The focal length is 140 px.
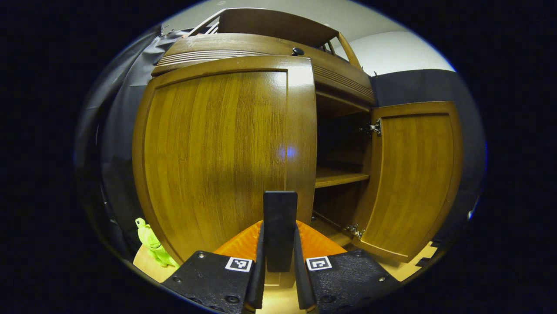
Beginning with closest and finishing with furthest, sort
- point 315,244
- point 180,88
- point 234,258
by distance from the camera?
point 234,258, point 315,244, point 180,88

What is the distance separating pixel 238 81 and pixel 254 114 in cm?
5.6

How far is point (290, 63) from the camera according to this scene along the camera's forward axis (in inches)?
5.48

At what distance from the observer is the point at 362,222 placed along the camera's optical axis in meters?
0.304

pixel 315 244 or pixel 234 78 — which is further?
pixel 234 78

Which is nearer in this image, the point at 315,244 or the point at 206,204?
the point at 315,244

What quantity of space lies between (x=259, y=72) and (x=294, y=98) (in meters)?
0.061

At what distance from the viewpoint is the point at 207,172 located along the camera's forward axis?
14.2 cm

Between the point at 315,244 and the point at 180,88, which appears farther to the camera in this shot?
the point at 180,88

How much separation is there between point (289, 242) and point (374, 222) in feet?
0.984

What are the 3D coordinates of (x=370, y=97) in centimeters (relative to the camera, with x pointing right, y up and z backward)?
(20.8, 15.8, -23.2)

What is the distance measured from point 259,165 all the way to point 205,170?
0.203 ft

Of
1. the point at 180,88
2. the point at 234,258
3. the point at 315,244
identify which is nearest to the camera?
the point at 234,258

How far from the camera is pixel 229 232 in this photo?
0.487 ft

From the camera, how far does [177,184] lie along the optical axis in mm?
134

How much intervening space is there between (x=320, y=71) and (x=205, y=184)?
0.244m

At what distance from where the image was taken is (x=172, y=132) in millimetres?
128

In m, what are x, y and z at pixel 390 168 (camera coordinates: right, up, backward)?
(0.267, -0.026, -0.252)

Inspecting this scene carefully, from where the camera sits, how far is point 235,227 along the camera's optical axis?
0.151 meters

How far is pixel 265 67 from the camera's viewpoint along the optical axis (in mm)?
139

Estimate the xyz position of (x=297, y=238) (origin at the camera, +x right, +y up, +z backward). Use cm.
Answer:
(1.8, -8.0, -10.5)

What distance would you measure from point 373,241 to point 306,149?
1.220 feet

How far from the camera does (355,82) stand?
205 mm
